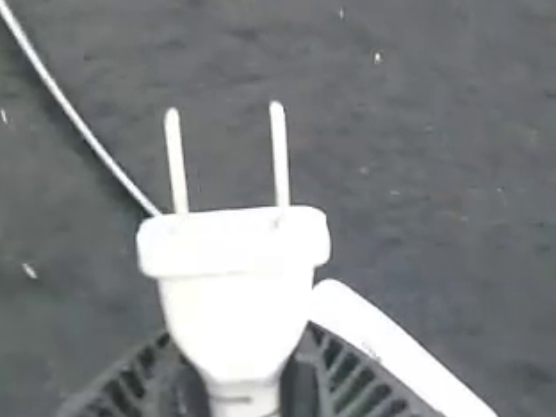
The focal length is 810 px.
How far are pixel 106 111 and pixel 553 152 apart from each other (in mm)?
122

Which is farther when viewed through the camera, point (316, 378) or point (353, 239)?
point (353, 239)

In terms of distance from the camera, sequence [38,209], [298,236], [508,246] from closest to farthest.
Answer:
[298,236] < [38,209] < [508,246]

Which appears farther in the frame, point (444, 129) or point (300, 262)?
point (444, 129)

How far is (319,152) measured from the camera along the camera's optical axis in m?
0.208

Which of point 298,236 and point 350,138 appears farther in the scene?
point 350,138

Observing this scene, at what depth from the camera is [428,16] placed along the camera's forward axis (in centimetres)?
23.2

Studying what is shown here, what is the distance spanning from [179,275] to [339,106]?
11.5 cm

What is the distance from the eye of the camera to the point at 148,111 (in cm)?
20.2

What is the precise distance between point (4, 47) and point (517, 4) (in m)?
0.145

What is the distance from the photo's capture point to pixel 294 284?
0.111 m

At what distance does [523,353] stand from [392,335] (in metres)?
0.042

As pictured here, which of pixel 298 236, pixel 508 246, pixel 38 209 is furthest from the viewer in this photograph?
pixel 508 246

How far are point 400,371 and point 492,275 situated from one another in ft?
0.157

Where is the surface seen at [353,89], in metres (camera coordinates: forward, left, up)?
(0.217, -0.020, 0.032)

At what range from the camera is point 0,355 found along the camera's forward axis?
173mm

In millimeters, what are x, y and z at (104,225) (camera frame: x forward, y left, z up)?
(189, 40, -4)

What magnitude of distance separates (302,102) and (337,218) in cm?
3.3

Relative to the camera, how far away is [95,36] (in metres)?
0.206

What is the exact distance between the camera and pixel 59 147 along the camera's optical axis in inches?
7.62

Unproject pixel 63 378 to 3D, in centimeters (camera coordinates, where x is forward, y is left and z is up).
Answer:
(17.4, 4.6, -3.6)

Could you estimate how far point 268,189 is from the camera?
0.201m

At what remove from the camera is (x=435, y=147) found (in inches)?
8.53
